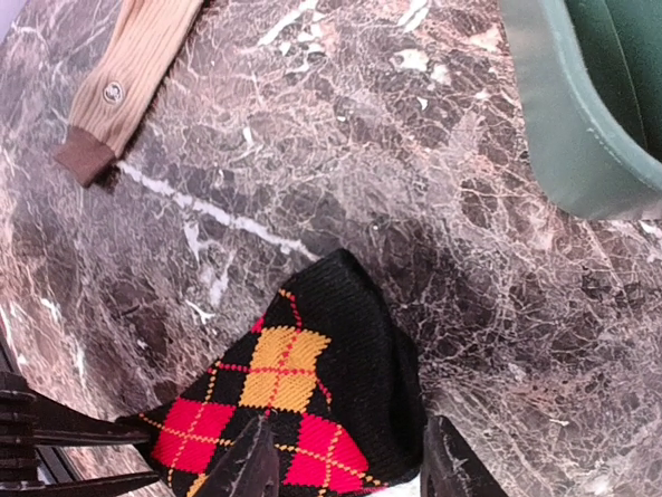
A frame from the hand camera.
### In which direction, leftward or rightward from the camera, would a sideways sweep of the argyle sock at pixel (326, 365) bring it into contact with the tan sock at pixel (113, 99)?
leftward

### If the picture stays fixed, which way must the frame move to put the tan sock at pixel (113, 99) in the centre, left or right?
left

### If you crop this photo from the top edge downward, is the tan sock at pixel (113, 99) the last of the two to be cut away, compared with the argyle sock at pixel (326, 365)?
no

